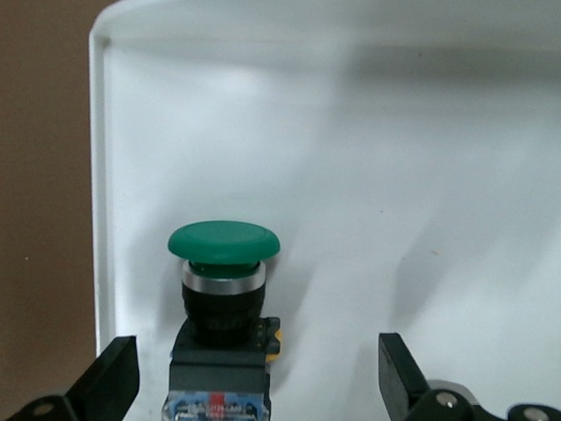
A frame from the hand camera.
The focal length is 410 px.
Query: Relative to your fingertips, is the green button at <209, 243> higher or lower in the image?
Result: higher
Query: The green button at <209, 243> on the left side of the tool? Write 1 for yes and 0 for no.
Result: 1
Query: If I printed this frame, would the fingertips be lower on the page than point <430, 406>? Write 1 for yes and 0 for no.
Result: 0
